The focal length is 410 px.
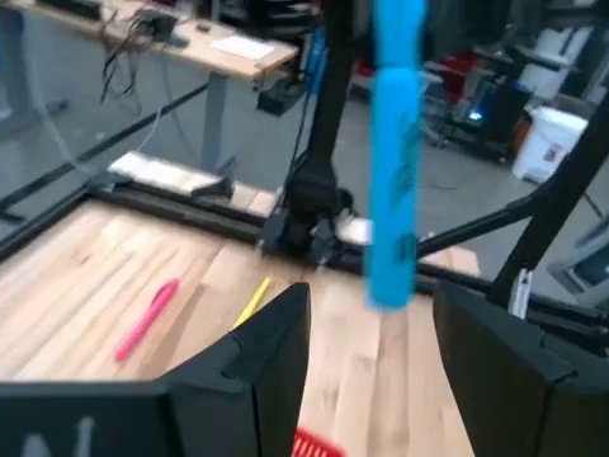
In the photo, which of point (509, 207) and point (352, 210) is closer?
point (509, 207)

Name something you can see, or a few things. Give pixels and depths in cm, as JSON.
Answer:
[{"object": "blue marker", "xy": [392, 151], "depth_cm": 14.4}, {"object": "pink marker", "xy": [147, 316], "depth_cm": 54.6}]

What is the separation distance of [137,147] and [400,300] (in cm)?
274.3

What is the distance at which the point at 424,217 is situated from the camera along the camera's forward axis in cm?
261.8

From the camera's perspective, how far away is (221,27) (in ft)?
7.487

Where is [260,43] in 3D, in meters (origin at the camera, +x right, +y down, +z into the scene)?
(-0.226, -0.971, 2.188)

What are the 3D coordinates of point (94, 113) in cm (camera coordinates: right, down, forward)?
(-140.0, -77.0, 286.7)

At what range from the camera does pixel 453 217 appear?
2703mm

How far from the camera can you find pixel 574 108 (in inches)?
143.95

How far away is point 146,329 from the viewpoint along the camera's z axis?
0.538 m

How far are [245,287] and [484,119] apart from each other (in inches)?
147.68

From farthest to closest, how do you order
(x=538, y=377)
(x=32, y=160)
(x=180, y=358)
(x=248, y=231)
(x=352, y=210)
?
(x=32, y=160)
(x=352, y=210)
(x=248, y=231)
(x=180, y=358)
(x=538, y=377)

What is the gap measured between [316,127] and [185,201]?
0.974 ft

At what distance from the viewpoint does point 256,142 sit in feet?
9.583

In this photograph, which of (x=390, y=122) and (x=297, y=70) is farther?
(x=297, y=70)

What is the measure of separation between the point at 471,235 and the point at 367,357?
244 mm

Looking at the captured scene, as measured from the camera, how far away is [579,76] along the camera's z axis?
3.549m

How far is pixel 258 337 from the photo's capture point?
0.074 m
